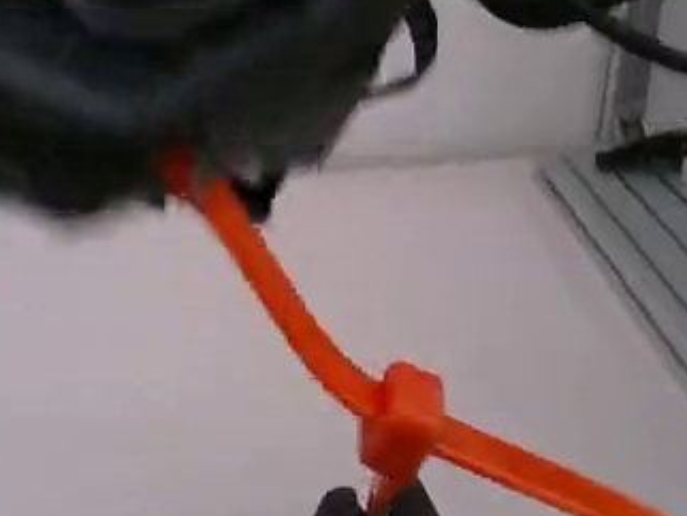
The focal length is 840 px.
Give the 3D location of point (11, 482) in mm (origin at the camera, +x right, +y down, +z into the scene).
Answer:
(-225, 152, 577)

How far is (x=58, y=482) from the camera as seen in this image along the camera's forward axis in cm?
57.5

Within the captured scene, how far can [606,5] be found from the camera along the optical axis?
0.225 m

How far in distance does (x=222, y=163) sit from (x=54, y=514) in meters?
0.530

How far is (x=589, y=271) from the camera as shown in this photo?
75.5cm

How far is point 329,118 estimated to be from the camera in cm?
11.6

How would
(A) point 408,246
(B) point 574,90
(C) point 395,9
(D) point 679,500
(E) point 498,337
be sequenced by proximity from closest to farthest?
(C) point 395,9 < (D) point 679,500 < (E) point 498,337 < (A) point 408,246 < (B) point 574,90

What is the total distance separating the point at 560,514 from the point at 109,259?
0.482m

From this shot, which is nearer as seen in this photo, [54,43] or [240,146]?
[54,43]

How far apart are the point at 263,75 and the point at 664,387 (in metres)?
0.614

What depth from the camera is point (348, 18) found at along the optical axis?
0.096 m

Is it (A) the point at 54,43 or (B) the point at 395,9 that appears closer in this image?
(A) the point at 54,43

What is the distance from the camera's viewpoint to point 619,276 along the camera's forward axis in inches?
28.58

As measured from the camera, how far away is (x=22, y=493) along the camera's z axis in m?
0.569

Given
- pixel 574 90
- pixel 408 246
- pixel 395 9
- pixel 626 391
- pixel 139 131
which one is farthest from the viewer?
pixel 574 90

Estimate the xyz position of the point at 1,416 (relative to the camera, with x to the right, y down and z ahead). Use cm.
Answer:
(-25.5, 11.8, 63.2)

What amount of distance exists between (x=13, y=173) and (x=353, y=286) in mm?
693

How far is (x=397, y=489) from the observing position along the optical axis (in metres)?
0.086

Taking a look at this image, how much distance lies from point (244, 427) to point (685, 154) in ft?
1.799

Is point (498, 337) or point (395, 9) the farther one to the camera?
point (498, 337)

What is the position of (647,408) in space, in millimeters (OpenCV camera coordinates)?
(224, 110, 610)

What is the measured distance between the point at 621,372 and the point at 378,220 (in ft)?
0.981

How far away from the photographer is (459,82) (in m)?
0.893
